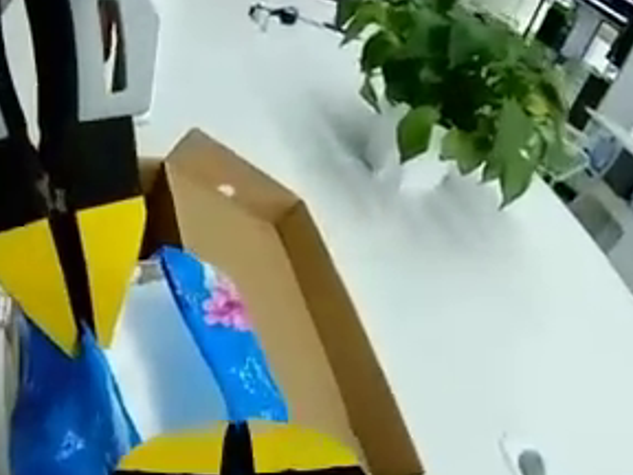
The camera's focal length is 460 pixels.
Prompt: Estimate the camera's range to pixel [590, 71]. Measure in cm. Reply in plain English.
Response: The photo places pixel [590, 71] at a depth of 467.2 centimetres.

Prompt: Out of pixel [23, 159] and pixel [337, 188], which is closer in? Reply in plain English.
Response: The nearer to the camera, of pixel [23, 159] and pixel [337, 188], is pixel [23, 159].

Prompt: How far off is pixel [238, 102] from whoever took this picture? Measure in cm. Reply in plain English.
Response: Pixel [238, 102] lies at roughly 70.7 centimetres from the camera.

